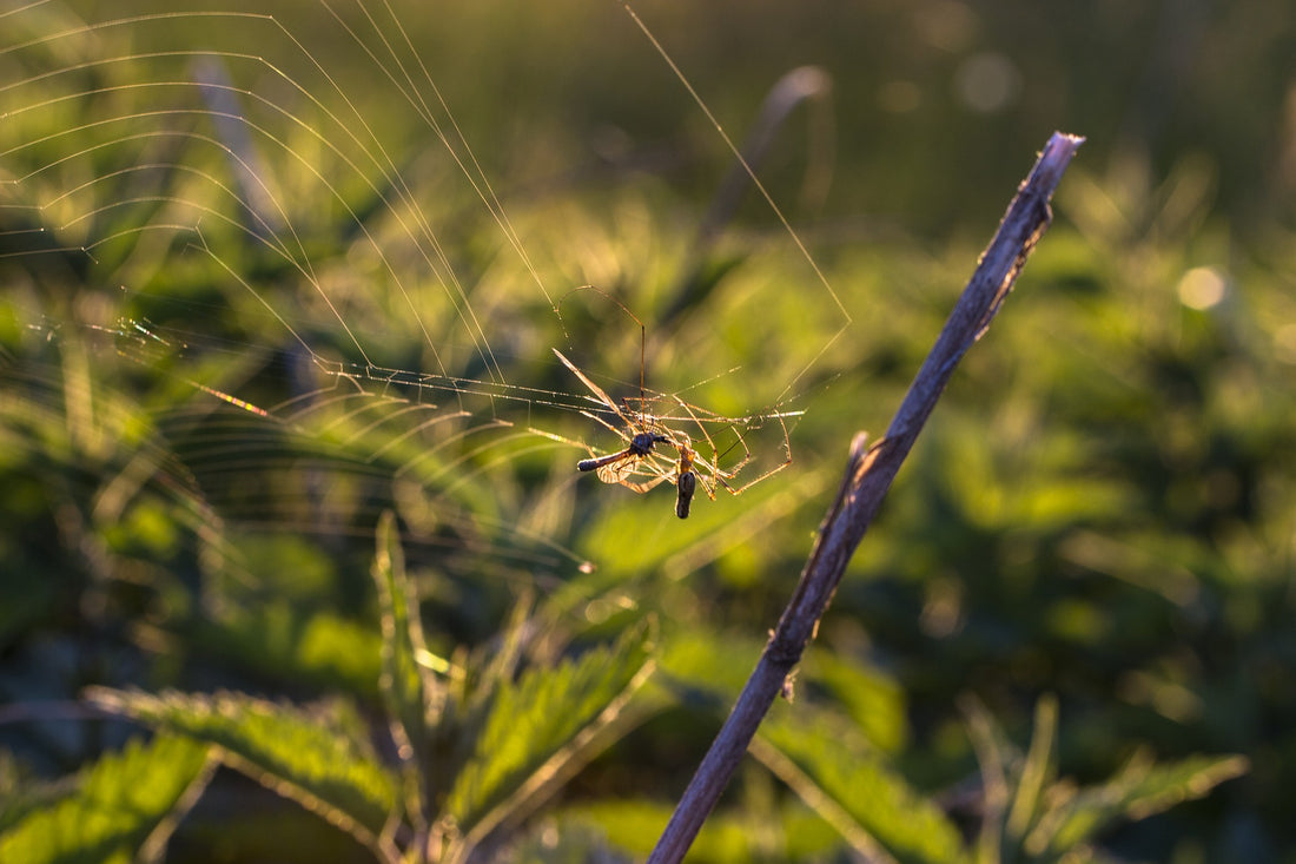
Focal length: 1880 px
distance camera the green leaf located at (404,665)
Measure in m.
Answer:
0.317 m
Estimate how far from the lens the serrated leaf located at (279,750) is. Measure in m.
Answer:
0.325 m
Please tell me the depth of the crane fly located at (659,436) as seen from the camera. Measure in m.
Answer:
0.299 m
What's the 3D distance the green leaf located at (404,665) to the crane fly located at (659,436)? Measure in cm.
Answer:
6.0 cm
